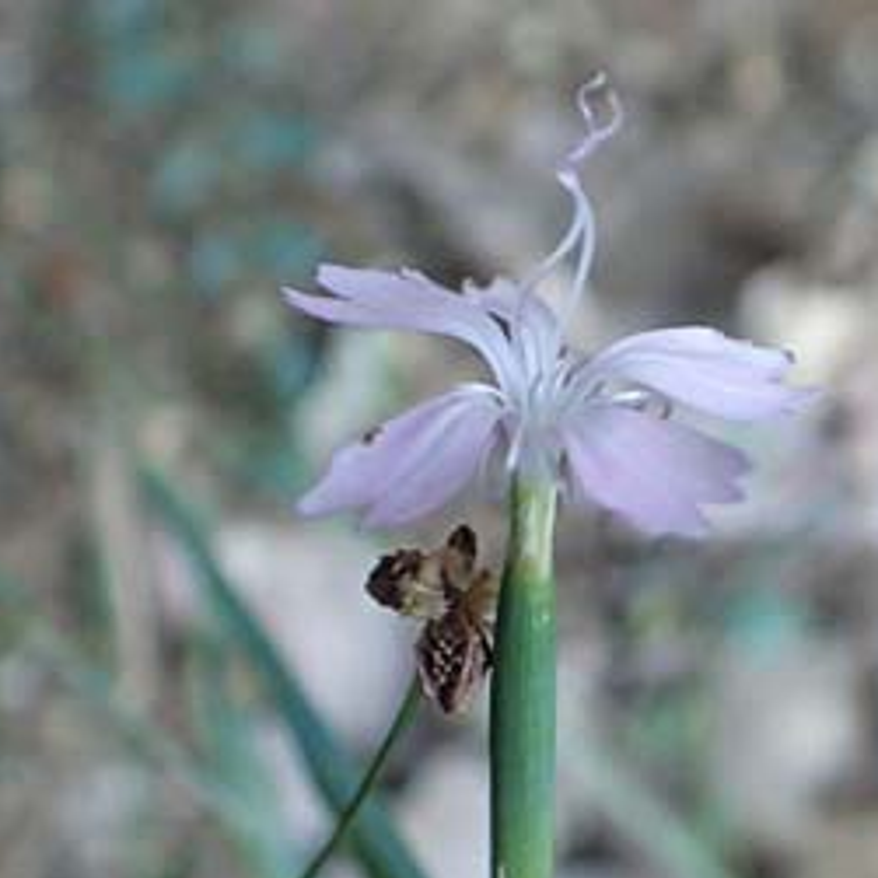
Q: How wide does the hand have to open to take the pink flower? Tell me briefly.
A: Approximately 2.3 centimeters.
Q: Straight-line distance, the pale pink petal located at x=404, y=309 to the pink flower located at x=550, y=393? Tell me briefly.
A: About 1.0 centimeters.
